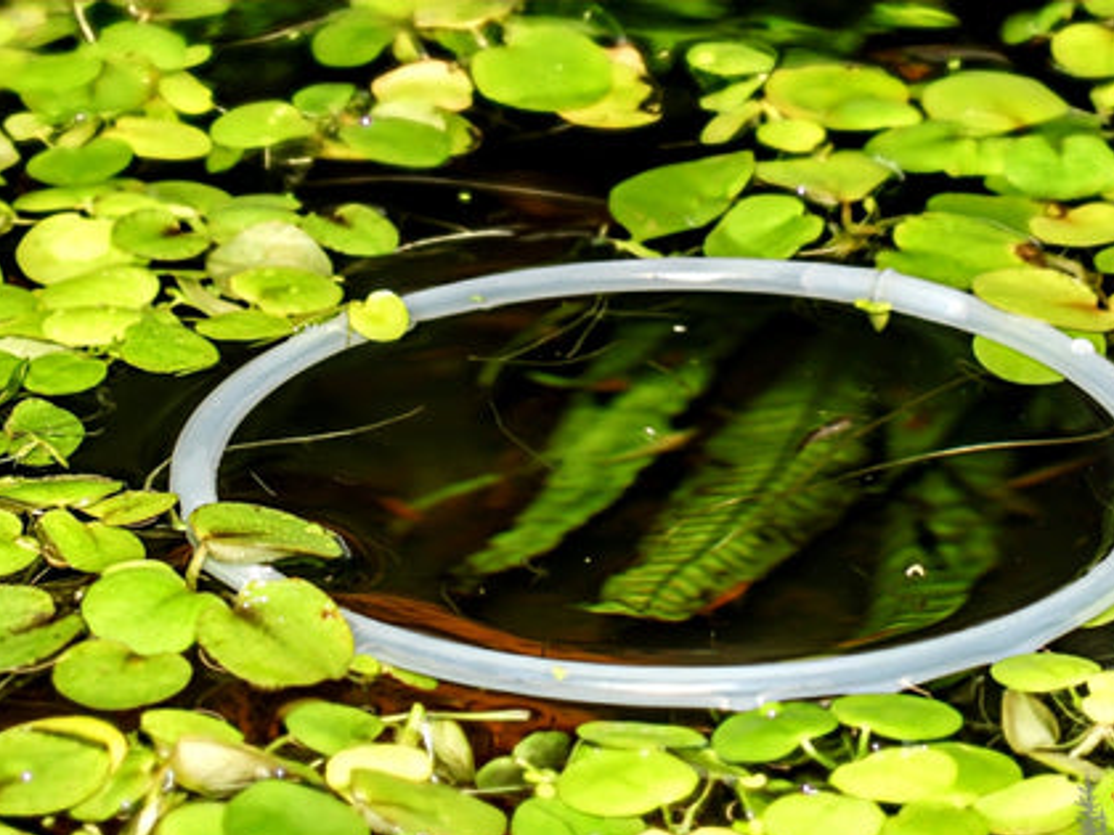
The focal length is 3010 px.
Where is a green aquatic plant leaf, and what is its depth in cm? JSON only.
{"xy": [751, 494], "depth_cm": 47.5}
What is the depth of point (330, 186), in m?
0.57
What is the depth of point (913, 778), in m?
0.40
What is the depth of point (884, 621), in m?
0.44
